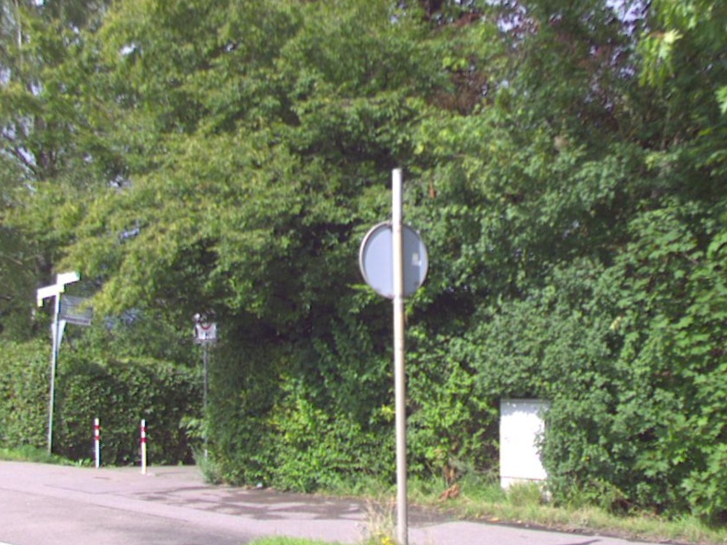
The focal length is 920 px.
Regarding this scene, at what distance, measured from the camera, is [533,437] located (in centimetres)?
1133

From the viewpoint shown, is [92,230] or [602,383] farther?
[92,230]

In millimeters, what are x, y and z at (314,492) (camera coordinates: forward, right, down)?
(12764, -688, 3029)

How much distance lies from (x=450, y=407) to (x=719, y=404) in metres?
3.27

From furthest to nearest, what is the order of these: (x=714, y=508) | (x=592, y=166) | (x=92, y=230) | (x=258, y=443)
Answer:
(x=258, y=443) > (x=92, y=230) > (x=592, y=166) > (x=714, y=508)

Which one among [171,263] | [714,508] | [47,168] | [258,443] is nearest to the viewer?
[714,508]

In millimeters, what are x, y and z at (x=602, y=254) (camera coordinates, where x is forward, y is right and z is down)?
(12142, 3112, -218)

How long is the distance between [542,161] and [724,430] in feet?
11.3

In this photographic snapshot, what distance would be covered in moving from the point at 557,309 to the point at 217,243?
16.0 ft

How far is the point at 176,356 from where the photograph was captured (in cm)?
2209

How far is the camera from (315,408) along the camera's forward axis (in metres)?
12.9

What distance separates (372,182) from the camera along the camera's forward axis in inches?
483

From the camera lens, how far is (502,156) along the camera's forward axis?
10.2 metres

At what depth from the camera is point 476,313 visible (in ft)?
39.5

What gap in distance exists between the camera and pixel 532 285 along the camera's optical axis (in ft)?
36.2

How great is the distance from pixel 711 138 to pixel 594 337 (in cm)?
282

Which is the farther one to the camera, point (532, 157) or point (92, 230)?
point (92, 230)

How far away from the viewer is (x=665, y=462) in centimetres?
972

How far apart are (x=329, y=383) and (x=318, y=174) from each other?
3.21 m

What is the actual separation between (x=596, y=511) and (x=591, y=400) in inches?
49.8

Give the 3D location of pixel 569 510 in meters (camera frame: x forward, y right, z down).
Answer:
(10.73, 2.44, 2.74)

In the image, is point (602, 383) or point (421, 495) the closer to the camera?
point (602, 383)

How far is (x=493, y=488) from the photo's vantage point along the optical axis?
38.6 feet
